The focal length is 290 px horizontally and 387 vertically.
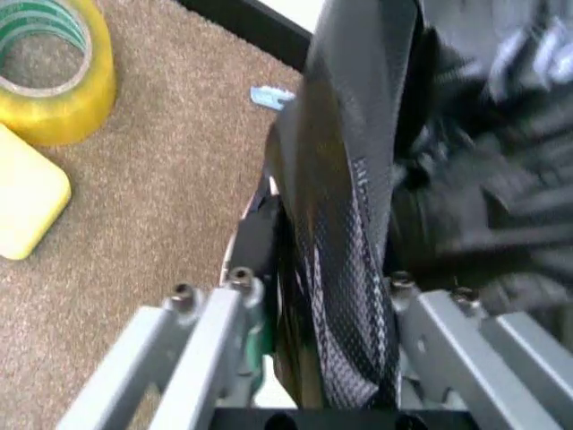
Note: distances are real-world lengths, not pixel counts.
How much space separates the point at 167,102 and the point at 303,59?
194 millimetres

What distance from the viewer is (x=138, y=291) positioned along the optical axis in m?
0.28

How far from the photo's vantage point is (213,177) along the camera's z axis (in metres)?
0.34

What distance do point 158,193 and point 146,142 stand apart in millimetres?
45

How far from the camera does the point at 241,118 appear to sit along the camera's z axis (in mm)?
374

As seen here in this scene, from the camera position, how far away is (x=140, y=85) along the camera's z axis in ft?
1.07

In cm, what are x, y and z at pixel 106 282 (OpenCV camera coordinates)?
(-16.5, 4.6, 26.8)

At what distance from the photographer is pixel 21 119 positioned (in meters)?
0.25

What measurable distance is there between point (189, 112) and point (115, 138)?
0.08m

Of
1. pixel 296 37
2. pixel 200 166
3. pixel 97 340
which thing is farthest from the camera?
pixel 296 37

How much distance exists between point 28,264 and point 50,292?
0.082ft

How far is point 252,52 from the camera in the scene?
1.326ft

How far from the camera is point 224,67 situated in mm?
380

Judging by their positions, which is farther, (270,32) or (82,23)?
(270,32)

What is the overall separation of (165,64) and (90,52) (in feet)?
0.27

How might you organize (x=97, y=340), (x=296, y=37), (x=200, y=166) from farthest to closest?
(x=296, y=37) → (x=200, y=166) → (x=97, y=340)

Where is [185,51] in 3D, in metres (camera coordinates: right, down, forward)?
(-0.124, -0.155, 0.363)

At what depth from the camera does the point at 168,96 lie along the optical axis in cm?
33.9

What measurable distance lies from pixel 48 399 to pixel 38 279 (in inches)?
2.93

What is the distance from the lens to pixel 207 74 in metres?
0.37

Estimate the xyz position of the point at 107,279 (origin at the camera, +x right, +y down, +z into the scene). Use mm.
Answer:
(-164, 43, 269)

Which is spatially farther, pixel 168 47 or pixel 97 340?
pixel 168 47

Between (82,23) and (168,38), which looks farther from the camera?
(168,38)
